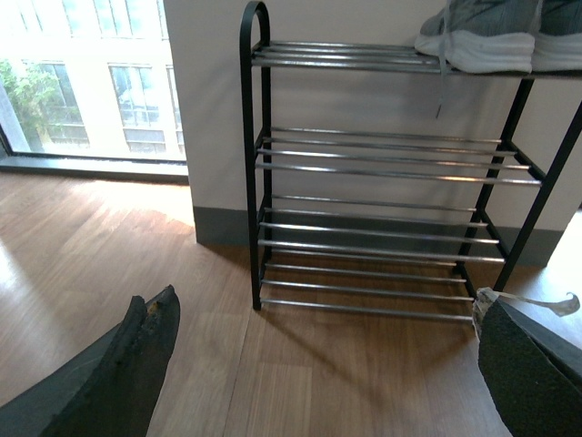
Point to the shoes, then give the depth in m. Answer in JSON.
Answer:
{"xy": [477, 41], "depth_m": 0.440}

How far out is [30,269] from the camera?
0.854m

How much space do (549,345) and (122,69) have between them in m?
1.390

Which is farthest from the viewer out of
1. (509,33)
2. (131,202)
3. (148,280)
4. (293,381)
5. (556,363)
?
(131,202)

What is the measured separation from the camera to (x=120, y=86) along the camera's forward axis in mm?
1229

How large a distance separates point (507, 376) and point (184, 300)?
0.765 meters

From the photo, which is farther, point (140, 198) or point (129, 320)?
point (140, 198)

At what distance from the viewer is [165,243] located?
3.145ft

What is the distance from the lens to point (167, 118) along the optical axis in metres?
1.272

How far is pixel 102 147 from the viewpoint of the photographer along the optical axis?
1348mm

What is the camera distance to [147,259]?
0.902m

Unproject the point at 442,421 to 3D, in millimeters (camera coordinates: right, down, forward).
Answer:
(250, 326, 591)

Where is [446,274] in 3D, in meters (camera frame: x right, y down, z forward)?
(0.388, 0.126, 0.900)

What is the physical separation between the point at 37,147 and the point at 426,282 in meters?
1.446

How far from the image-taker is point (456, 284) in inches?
34.16

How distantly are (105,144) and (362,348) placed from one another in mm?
1170

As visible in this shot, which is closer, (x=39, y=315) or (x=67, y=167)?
(x=39, y=315)

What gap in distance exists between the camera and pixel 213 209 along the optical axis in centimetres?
93.9
